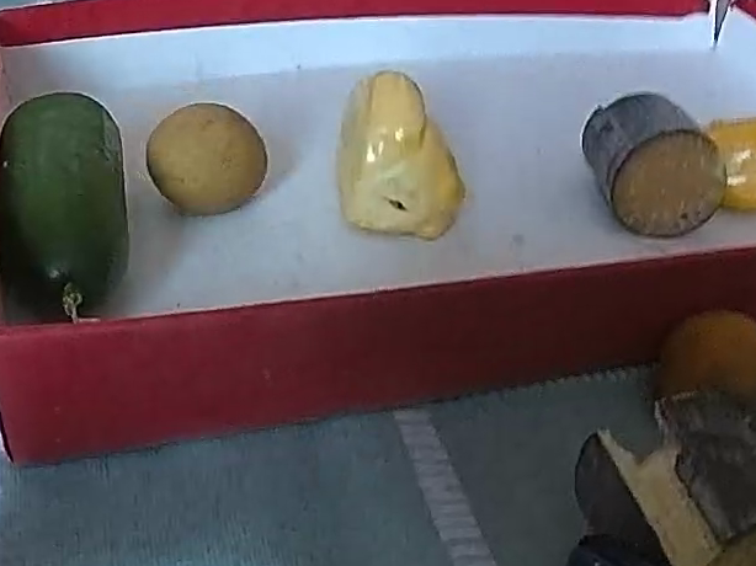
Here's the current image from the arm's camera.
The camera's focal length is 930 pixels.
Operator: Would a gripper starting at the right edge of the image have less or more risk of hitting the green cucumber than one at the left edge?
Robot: Less
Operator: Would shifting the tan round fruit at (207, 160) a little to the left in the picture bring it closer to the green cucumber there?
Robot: Yes
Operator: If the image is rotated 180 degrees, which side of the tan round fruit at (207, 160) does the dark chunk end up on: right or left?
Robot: Left
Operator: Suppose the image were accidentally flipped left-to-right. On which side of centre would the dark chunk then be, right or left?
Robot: Left
